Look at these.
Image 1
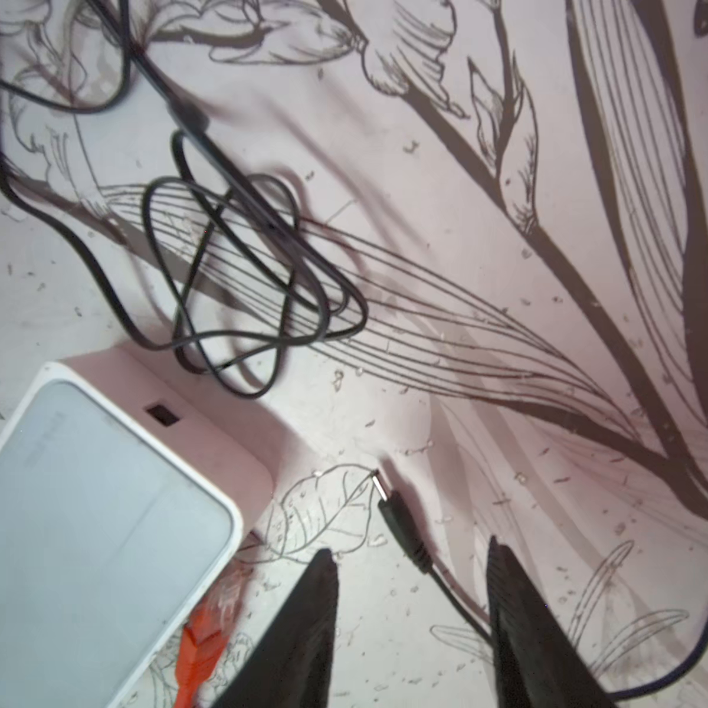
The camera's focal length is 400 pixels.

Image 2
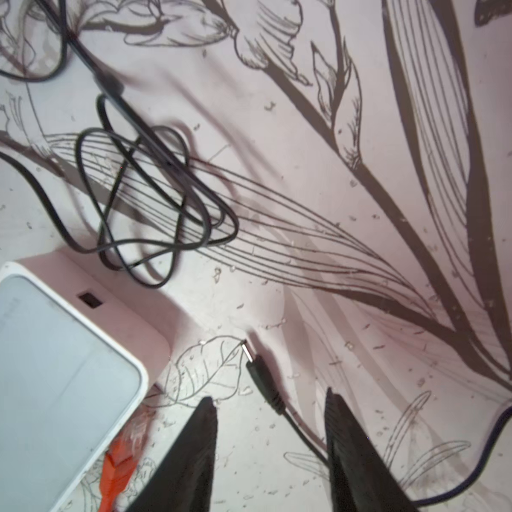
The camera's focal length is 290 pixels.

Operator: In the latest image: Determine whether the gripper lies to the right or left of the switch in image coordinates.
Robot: right
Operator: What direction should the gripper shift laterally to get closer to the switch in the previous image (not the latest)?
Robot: left
